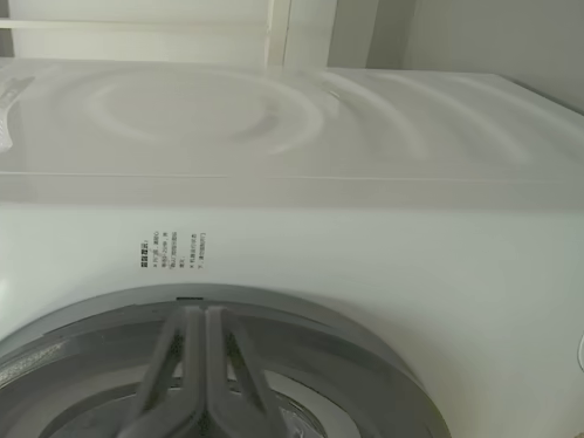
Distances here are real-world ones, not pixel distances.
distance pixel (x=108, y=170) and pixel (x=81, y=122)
roughly 10.9 cm
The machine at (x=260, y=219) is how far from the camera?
roughly 39.4 cm
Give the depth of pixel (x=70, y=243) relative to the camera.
roughly 37.1 cm
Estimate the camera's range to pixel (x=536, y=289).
roughly 47.4 cm
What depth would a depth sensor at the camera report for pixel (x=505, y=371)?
roughly 51.1 cm
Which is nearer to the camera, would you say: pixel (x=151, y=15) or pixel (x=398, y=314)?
pixel (x=398, y=314)
